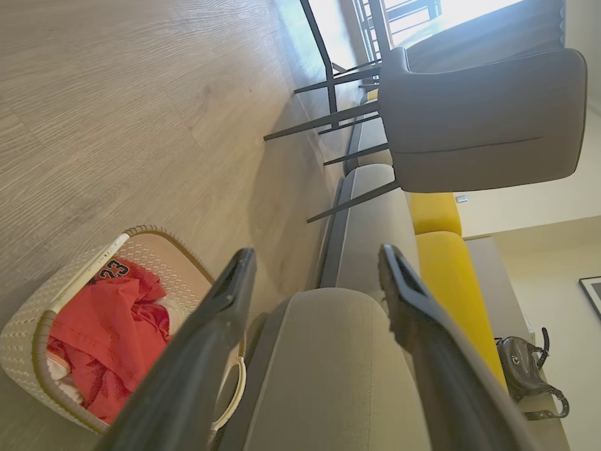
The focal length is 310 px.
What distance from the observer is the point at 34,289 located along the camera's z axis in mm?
421

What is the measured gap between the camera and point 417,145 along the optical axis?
97.1cm

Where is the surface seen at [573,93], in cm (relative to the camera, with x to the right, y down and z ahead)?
(68.6, -33.4, 69.3)

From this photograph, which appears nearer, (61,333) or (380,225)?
(61,333)

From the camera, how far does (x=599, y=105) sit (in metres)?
2.941

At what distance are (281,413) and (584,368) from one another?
229.3 centimetres

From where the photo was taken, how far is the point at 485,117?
0.821 m

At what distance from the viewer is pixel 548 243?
7.902 ft

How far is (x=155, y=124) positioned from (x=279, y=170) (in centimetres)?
53.1

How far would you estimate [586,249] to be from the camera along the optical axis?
2.334m

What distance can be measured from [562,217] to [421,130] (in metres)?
2.203

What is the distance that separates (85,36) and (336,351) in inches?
30.10

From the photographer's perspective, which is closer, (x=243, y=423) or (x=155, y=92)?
(x=243, y=423)

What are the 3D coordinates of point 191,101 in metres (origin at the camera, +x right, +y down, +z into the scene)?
(-0.274, -0.314, 0.785)

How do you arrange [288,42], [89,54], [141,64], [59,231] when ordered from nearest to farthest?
[59,231]
[89,54]
[141,64]
[288,42]

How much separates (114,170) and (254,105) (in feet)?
2.035

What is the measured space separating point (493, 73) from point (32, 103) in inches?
39.20

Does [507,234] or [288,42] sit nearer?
[288,42]

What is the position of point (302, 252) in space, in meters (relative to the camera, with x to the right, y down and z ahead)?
(0.007, 0.102, 1.194)

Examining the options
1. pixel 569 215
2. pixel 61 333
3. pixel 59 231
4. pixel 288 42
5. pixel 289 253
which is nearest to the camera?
pixel 61 333

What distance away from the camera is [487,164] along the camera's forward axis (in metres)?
0.906

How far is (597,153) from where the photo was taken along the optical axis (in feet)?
8.498

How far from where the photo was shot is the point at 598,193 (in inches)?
90.21
